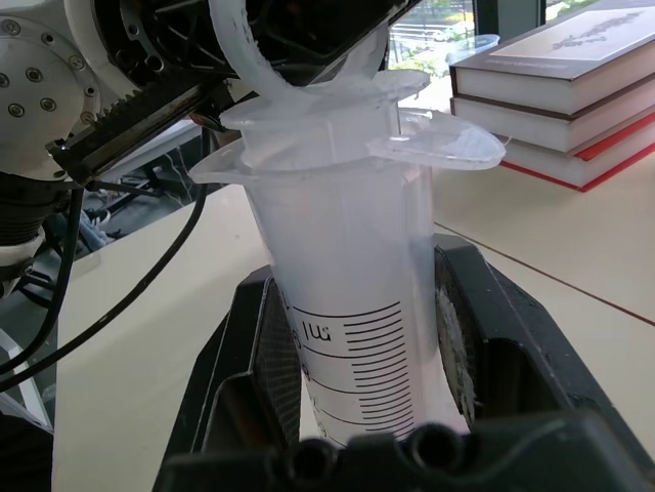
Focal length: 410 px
Given the point at (x=326, y=178) and the point at (x=15, y=226), the farther one from the lens is the point at (x=15, y=226).
Compared with the point at (x=402, y=386), the point at (x=621, y=15) is farther from the lens by 35.1 centimeters.
Of the point at (x=369, y=115) and the point at (x=77, y=122), the camera is farther from the point at (x=77, y=122).
Measured from the camera, the point at (x=324, y=212) is 7.2 centimeters away.
